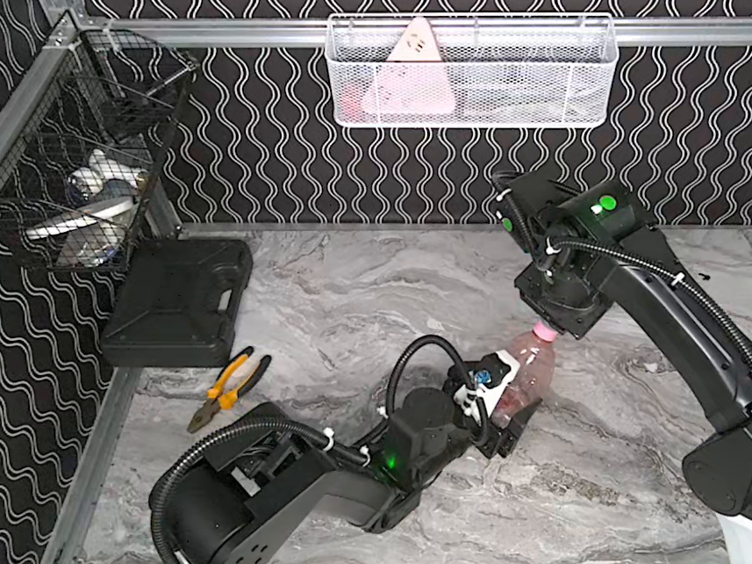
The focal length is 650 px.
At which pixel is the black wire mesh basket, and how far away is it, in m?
(69, 188), 0.860 m
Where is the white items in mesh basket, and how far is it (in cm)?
(91, 228), 75.1 cm
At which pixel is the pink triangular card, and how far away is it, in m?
(414, 80), 0.899 m
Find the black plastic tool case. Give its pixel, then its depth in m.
(174, 300), 1.058 m
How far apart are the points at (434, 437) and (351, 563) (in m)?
0.269
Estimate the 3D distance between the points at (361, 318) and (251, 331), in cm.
18.4
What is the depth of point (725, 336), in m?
0.538
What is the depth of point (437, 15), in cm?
96.3
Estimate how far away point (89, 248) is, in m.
0.786
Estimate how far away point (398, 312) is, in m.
1.109
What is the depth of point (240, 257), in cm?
111.5
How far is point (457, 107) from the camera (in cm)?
91.7
